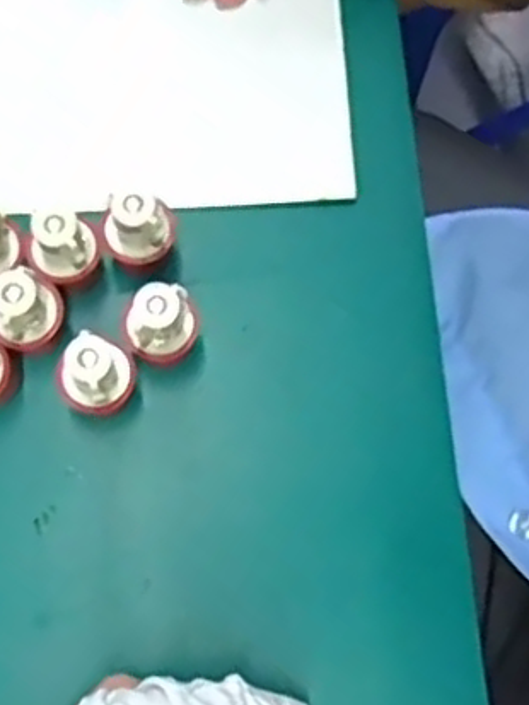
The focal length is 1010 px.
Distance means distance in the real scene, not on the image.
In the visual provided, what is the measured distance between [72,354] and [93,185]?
87 mm

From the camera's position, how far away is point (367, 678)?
32.5 cm

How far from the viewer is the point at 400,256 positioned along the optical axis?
0.345 meters

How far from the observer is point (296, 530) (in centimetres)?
33.2

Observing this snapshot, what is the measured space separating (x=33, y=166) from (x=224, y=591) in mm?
162

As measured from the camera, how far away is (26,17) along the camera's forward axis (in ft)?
1.195

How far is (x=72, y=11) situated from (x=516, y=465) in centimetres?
25.0

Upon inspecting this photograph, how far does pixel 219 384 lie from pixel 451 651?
11.2 centimetres

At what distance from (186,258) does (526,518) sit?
0.183m

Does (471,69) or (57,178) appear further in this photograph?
(471,69)

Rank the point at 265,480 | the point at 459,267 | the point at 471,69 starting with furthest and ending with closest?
the point at 471,69, the point at 459,267, the point at 265,480

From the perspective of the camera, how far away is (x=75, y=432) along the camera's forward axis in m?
0.327

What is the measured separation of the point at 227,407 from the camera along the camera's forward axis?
33.4 cm

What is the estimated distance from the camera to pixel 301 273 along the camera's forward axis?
0.339 meters

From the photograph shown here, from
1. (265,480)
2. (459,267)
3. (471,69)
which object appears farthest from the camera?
(471,69)

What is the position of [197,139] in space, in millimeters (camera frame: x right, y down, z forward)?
(-24, -76, 353)

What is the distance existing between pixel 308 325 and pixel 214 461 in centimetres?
5.5

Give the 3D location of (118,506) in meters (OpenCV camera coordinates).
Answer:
(-0.047, 0.049, 0.326)

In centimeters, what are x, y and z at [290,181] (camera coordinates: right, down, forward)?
(0.9, -5.9, 34.6)

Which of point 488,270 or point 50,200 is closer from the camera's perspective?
point 50,200

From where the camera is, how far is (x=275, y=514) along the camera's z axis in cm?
33.2

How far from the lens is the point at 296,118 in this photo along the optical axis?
353mm

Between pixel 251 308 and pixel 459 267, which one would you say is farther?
pixel 459 267
